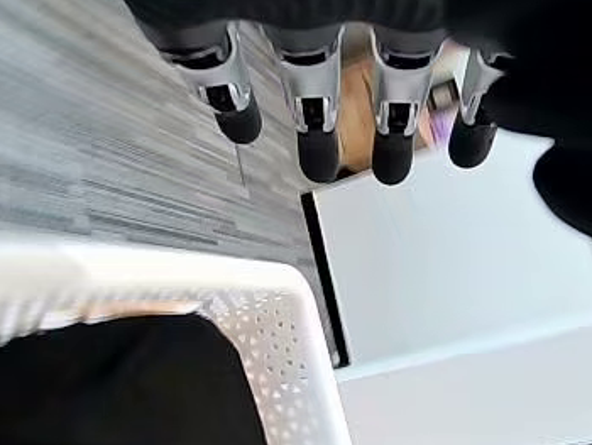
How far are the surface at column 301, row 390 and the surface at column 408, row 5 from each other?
From the surface at column 301, row 390 to the surface at column 408, row 5 it is 35 cm.
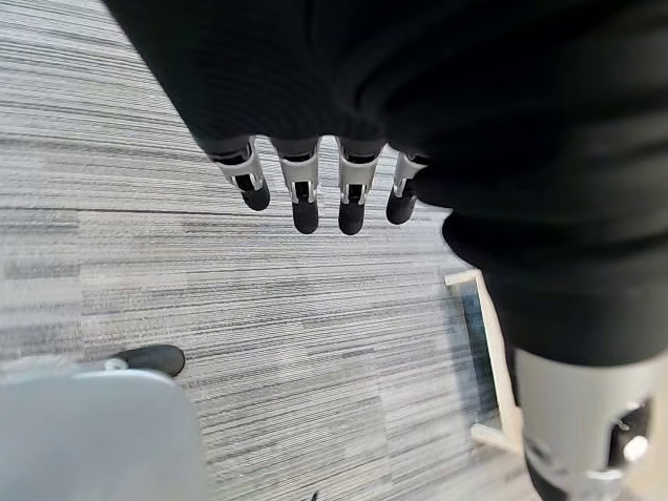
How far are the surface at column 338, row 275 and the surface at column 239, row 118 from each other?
From the surface at column 338, row 275 to the surface at column 239, row 118 it is 63 cm.
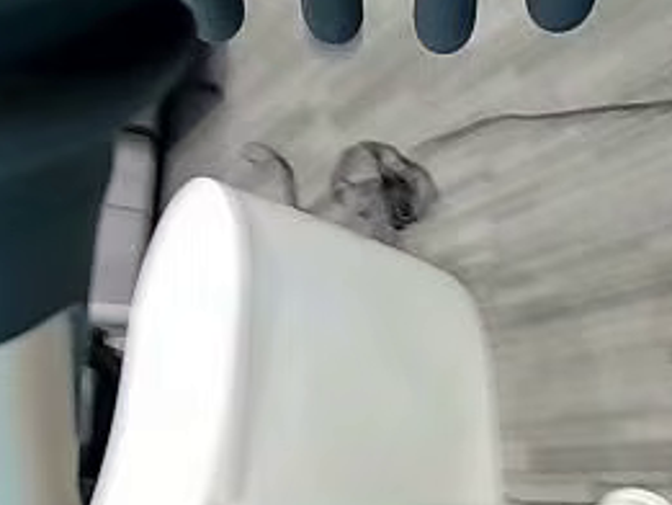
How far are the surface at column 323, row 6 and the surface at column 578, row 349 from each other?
From the surface at column 323, row 6 to the surface at column 578, row 349 it is 78 cm.
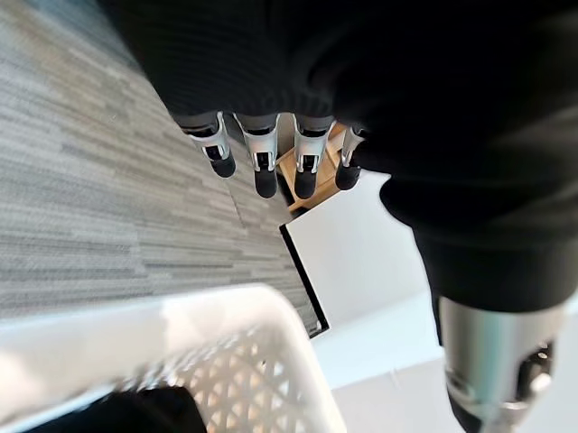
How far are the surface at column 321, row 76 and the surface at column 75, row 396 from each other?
From the surface at column 321, row 76 to the surface at column 75, row 396 it is 13 cm.
